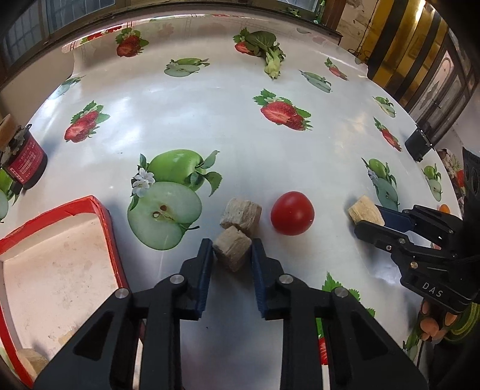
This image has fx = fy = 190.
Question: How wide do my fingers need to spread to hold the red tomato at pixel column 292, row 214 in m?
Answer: 0.032

